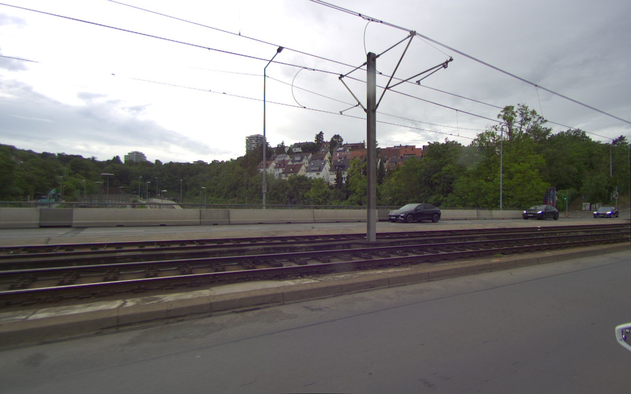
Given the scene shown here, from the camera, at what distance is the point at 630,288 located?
567cm

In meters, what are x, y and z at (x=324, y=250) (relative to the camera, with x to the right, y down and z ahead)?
(0.19, 1.35, 8.94)

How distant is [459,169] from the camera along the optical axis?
59186mm

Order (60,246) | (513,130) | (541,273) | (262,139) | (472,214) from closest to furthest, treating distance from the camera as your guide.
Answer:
(541,273), (60,246), (262,139), (472,214), (513,130)

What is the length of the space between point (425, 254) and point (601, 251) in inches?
228

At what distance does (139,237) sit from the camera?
10.8 metres

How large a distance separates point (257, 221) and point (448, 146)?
173 feet

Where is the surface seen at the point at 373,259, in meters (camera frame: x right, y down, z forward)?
(1.33, 1.40, 7.80)

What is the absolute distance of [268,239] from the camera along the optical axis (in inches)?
413

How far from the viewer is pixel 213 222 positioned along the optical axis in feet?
62.7

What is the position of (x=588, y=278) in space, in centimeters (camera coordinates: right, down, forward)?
(531, 150, 635)

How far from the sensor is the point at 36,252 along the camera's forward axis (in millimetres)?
7676

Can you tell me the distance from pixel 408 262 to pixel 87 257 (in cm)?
734

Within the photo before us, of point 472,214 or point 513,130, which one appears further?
point 513,130

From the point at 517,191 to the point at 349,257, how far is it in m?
42.3

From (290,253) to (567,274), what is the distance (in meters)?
6.06

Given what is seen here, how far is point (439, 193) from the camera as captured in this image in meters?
53.0

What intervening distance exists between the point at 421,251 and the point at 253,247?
197 inches

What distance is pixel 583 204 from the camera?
63.7m

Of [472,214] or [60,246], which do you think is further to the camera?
[472,214]

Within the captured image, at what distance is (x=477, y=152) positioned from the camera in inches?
2456

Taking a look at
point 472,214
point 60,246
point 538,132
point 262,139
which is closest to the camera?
point 60,246

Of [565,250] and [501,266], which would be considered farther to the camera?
[565,250]
